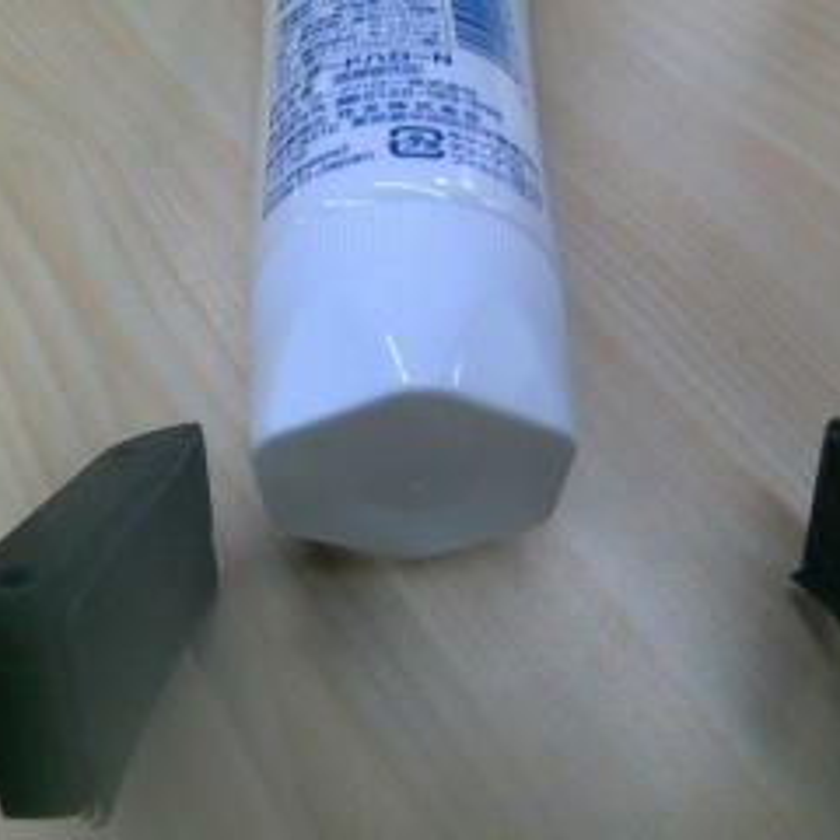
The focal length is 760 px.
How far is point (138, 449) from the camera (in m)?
0.08
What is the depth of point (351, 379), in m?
0.07
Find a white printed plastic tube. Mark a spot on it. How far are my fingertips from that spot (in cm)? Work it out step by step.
Where the fingertips would meet: pixel (503, 463), depth ≈ 11.2 cm
White printed plastic tube: pixel (411, 428), depth ≈ 7.7 cm
Forward = object depth - fingertip depth = 7.7 - 11.2 = -3.5 cm
Right of the fingertips ≈ -1.2 cm
Down from the fingertips ≈ -0.6 cm
Distance = sqrt(forward^2 + right^2 + down^2) = sqrt((-3.5)^2 + (-1.2)^2 + (-0.6)^2) = 3.7 cm
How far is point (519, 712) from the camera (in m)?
0.10
